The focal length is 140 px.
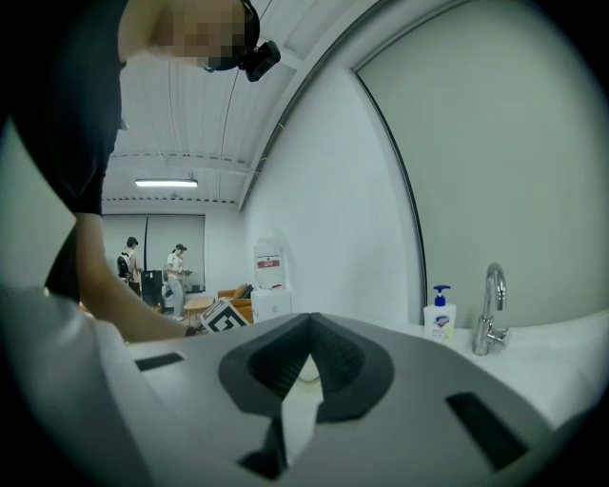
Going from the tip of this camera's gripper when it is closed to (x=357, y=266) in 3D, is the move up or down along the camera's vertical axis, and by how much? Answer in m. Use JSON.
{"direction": "down", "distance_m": 0.065}

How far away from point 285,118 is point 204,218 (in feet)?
12.276

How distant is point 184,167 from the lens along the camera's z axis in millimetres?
1891

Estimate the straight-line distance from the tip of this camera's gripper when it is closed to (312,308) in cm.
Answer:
95.6

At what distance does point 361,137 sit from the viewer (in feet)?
1.992

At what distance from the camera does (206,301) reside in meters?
2.333

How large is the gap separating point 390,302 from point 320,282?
470mm

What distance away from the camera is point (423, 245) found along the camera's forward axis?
1.737 feet

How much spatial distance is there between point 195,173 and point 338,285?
3423 millimetres

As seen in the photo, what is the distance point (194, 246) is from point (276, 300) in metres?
3.843

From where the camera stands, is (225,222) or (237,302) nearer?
(237,302)

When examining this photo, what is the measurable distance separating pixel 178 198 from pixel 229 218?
1.663m

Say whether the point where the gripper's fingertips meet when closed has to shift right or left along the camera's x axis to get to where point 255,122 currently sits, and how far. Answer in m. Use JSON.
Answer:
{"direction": "left", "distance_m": 0.704}

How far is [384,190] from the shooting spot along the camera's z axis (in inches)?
20.75

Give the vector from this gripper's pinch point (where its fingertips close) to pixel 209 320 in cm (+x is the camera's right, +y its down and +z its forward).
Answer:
(-16.9, 8.8, 10.3)

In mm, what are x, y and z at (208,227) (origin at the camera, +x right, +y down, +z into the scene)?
(-2879, -404, 3689)

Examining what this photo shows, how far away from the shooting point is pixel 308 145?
1.023 metres

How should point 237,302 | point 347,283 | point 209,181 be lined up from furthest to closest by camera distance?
point 209,181 > point 237,302 > point 347,283

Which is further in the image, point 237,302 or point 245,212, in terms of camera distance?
point 245,212

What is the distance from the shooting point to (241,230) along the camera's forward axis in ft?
13.473

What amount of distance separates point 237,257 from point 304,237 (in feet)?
11.628

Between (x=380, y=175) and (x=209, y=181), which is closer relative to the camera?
(x=380, y=175)

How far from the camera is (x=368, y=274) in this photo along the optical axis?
0.595m

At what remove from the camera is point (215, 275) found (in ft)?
11.728

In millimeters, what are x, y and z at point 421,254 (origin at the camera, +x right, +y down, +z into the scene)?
(503, 57, 542)

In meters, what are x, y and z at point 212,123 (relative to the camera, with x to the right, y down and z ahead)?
(-1.293, -1.612, 1.402)

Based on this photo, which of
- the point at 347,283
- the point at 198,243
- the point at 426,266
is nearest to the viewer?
the point at 426,266
